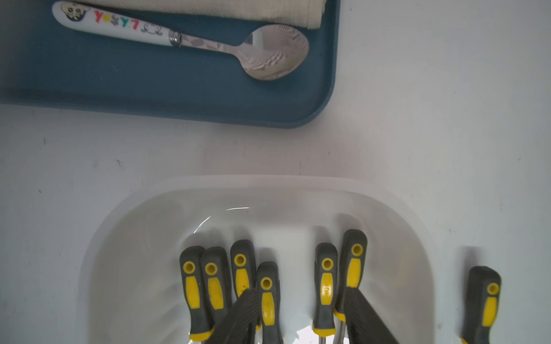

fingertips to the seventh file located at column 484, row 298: 16.3 centimeters
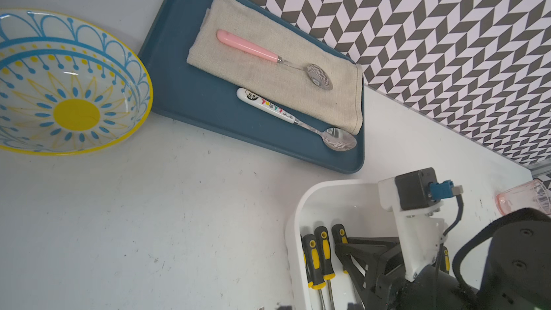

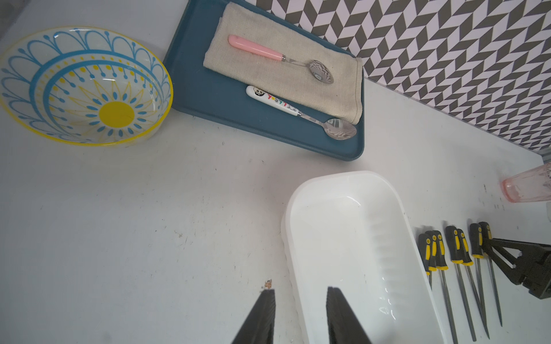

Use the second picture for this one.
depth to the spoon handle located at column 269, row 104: 32.6 centimeters
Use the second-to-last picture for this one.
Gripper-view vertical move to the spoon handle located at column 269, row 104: up
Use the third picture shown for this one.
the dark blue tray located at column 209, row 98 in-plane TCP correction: left: 11.6 centimeters; up: 6.2 centimeters
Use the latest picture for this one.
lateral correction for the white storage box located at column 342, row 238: right
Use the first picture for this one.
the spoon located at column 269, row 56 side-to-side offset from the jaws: left: 1.4 centimeters
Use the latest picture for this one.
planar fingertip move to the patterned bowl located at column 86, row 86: left: 23.8 centimeters; up: 7.9 centimeters
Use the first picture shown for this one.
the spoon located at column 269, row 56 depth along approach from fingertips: 11.0 centimeters
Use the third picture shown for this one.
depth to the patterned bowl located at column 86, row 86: 22.8 centimeters
